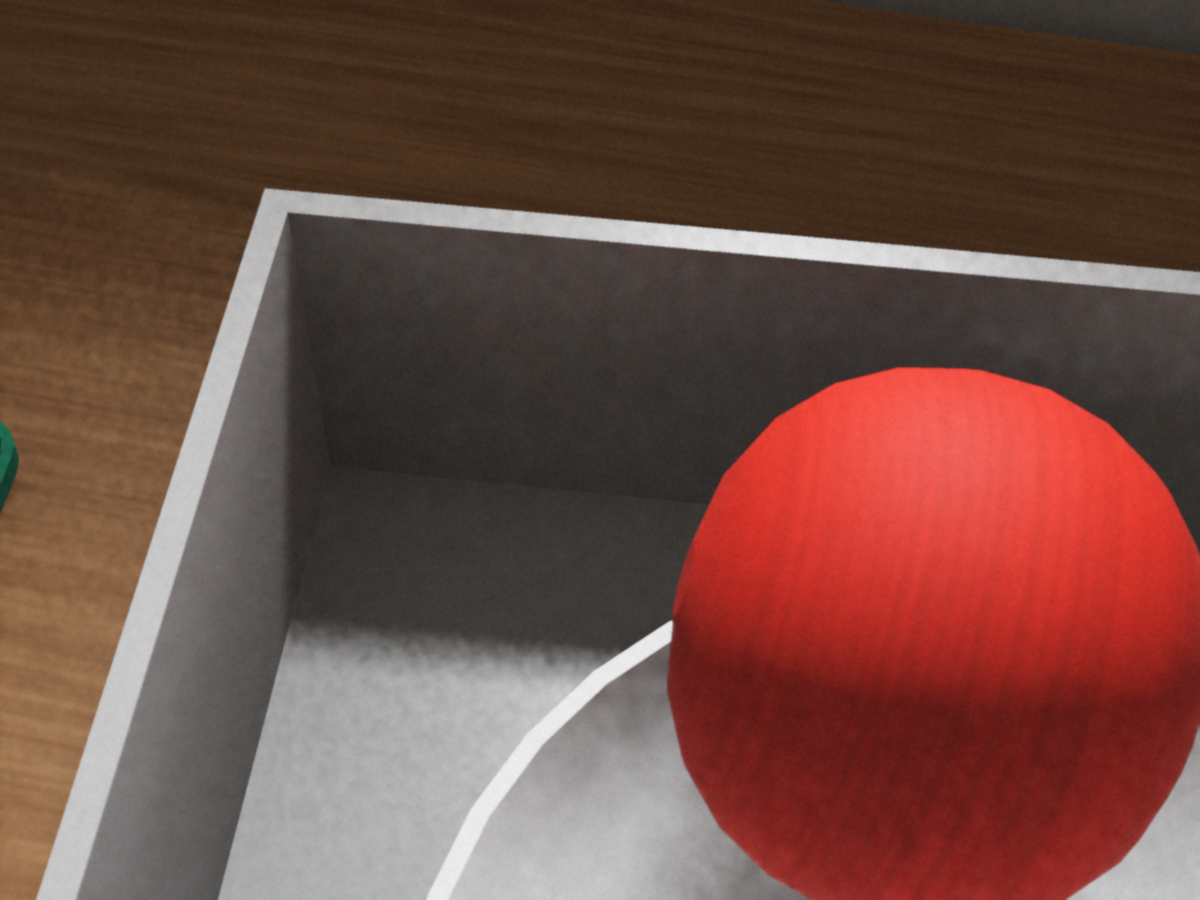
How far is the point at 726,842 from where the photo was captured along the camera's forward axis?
0.33 meters

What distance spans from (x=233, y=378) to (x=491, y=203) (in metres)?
0.14

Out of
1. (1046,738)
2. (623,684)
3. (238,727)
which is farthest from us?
(238,727)

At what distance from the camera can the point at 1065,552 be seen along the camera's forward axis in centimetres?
25.3

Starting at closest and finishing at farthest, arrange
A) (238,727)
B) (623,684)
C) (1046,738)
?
1. (1046,738)
2. (623,684)
3. (238,727)

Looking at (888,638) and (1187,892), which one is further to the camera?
(1187,892)

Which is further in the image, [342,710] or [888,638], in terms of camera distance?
[342,710]

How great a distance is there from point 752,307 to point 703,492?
55 mm

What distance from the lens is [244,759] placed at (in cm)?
34.9

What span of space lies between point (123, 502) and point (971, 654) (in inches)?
8.09

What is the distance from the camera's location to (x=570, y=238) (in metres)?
0.34

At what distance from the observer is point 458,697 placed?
36.5 centimetres

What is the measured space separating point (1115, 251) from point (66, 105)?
246mm

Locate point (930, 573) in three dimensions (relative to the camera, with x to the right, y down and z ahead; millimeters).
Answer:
(42, 16, 251)

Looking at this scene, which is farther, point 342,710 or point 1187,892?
point 342,710

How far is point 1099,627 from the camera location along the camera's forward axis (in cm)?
25.2

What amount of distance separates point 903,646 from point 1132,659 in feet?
0.10

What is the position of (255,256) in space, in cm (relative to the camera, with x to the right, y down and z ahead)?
(-5.8, -3.3, 33.5)

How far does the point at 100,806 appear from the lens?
0.27 m

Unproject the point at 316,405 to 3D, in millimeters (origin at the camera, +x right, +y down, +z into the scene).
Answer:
(-54, -9, 379)

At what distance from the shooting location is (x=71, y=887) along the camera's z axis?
0.26 metres

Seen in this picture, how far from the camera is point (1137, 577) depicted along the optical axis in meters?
0.26
